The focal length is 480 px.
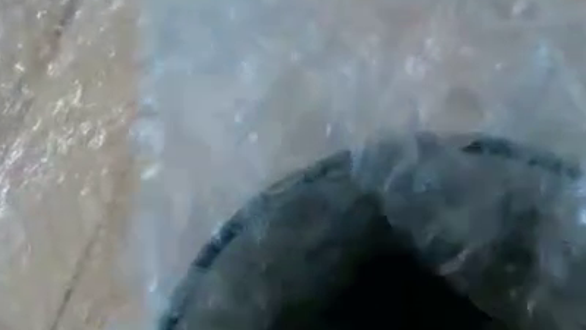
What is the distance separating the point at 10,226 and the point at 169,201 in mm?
63

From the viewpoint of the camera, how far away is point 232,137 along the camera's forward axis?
7.18 inches

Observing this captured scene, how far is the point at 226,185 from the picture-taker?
17.9 cm

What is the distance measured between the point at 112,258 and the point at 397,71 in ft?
0.419

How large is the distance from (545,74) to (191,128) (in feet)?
0.438

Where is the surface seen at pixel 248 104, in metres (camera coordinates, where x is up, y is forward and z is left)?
(0.022, 0.183, 0.016)

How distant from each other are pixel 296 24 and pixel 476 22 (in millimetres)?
67

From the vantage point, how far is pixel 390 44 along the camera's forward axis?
177 millimetres

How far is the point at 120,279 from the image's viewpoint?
184mm

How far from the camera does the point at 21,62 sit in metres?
0.204

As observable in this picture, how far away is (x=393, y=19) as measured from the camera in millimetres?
179

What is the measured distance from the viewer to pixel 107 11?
0.663 ft

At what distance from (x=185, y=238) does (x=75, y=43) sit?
0.090 metres

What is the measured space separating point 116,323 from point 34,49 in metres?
0.112

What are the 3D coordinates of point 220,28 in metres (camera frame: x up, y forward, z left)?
(0.052, 0.193, 0.027)

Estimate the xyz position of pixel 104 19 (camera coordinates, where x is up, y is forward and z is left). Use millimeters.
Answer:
(57, 202, 73)

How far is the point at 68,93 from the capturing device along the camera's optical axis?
19.9cm

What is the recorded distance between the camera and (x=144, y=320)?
18.1 cm
